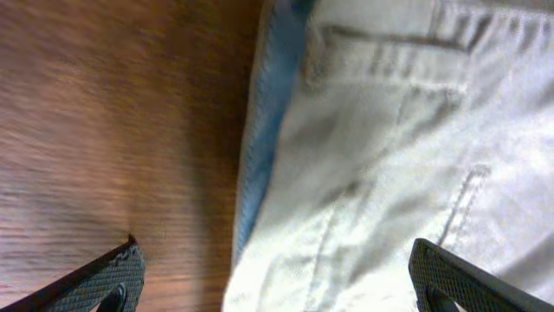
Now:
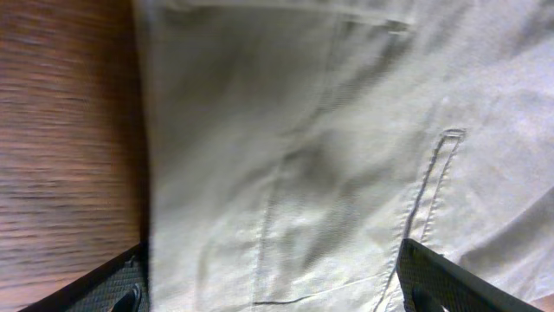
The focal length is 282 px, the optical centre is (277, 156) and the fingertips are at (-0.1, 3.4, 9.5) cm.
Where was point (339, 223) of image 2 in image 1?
[381, 244]
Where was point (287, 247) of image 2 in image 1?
[337, 263]
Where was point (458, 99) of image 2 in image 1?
[486, 140]
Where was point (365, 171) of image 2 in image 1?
[407, 199]
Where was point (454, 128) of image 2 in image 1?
[481, 164]
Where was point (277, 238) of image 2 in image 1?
[330, 255]
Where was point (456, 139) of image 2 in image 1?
[482, 174]
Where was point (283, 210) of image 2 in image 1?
[338, 230]
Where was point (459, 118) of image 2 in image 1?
[485, 155]
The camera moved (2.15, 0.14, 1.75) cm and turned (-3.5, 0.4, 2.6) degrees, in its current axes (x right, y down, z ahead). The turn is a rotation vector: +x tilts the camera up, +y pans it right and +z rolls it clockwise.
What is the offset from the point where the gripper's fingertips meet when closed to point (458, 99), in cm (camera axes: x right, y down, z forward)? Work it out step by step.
Same point in image 1: (486, 140)
Lens distortion: small, but the shift is too small to rely on once the turn is undone
Estimated depth ~ 11.7 cm
Right of the camera = (x - centre x) * depth / focal length = (458 - 277) * 11.7 / 282 = 7.5 cm
Down from the camera = (y - centre y) * depth / focal length = (99 - 156) * 11.7 / 282 = -2.4 cm
From the fingertips = (right, down, depth) - fingertips = (7.5, -2.4, 11.7) - (-0.1, 3.4, 9.5) = (7.6, -5.8, 2.2) cm
Would the fingertips close on that exact spot? no
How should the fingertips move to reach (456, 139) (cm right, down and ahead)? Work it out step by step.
Same point in image 1: (482, 174)
Lens distortion: small, but the shift is too small to rely on once the turn is undone
Estimated depth ~ 12.6 cm
Right of the camera = (x - centre x) * depth / focal length = (456 - 277) * 12.6 / 282 = 8.0 cm
Down from the camera = (y - centre y) * depth / focal length = (139 - 156) * 12.6 / 282 = -0.8 cm
From the fingertips = (right, down, depth) - fingertips = (8.0, -0.8, 12.6) - (-0.1, 3.4, 9.5) = (8.1, -4.2, 3.1) cm
Would the fingertips close on that exact spot? no
